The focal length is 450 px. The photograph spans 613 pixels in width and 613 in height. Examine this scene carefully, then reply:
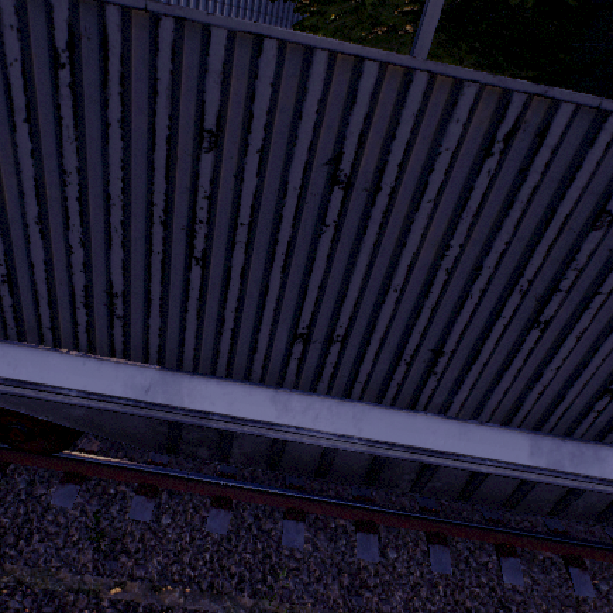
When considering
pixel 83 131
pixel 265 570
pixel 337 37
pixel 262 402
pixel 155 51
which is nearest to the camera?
pixel 155 51

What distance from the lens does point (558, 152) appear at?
2907 mm

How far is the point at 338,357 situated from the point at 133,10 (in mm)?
2537

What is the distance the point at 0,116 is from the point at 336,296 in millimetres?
2410

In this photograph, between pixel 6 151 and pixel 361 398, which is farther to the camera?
pixel 361 398

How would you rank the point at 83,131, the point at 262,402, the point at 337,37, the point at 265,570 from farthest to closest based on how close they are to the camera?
1. the point at 337,37
2. the point at 265,570
3. the point at 262,402
4. the point at 83,131

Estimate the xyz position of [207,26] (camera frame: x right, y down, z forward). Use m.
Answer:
(-0.54, -1.48, 2.51)

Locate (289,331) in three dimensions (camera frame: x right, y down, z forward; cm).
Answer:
(-14, 21, 347)

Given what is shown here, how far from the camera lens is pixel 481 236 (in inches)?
124

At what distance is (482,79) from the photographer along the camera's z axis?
8.77ft

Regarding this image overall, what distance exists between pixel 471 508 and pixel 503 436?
187 centimetres

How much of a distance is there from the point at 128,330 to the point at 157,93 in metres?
1.69

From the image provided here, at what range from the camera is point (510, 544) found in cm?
485

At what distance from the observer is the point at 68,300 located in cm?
330

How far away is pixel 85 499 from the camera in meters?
4.17

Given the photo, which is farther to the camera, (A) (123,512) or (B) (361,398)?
(A) (123,512)

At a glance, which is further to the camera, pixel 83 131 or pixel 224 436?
pixel 224 436

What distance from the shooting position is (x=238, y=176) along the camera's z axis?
9.49 feet

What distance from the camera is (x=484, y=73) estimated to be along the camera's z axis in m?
2.66

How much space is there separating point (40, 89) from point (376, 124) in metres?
1.98

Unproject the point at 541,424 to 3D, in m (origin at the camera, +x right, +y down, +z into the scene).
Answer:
(1.98, 1.03, 3.93)

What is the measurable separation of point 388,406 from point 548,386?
128cm

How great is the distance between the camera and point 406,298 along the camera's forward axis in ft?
11.0
